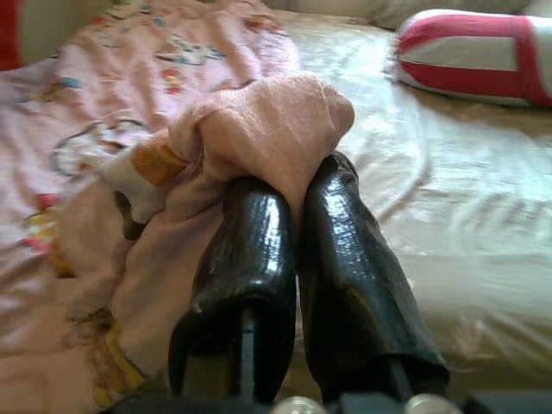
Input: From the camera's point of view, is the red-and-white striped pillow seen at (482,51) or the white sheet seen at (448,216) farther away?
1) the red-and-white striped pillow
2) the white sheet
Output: 1
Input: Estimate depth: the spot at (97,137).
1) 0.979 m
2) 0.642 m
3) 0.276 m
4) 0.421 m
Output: 2
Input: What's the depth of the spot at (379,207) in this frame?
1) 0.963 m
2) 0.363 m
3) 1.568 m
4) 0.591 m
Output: 4
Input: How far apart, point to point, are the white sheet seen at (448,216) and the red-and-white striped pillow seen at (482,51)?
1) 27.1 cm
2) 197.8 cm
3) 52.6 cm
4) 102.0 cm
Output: 3
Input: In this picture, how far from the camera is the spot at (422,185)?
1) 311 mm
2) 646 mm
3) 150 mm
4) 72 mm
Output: 2
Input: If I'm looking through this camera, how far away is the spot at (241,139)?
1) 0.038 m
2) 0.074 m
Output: 2
